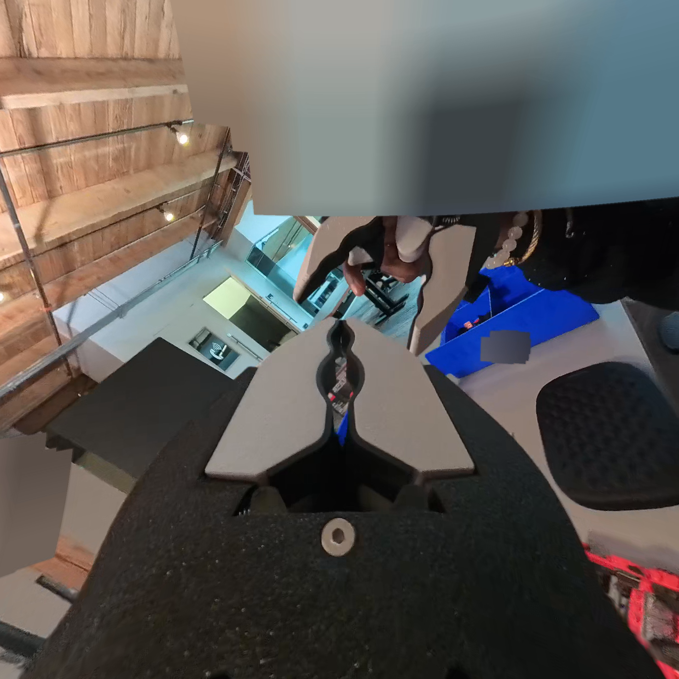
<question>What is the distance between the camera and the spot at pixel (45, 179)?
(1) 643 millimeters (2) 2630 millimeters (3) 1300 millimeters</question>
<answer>2</answer>
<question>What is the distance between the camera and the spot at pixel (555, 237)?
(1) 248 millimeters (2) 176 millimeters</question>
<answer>1</answer>
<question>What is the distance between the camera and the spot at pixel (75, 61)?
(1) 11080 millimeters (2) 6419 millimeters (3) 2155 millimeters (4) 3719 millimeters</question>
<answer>3</answer>
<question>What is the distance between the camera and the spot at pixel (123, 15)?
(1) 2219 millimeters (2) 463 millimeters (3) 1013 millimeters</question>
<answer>1</answer>
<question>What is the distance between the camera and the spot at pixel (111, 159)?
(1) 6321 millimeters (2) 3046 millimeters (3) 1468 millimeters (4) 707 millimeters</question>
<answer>2</answer>
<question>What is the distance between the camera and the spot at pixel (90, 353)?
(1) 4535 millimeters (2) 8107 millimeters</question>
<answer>1</answer>
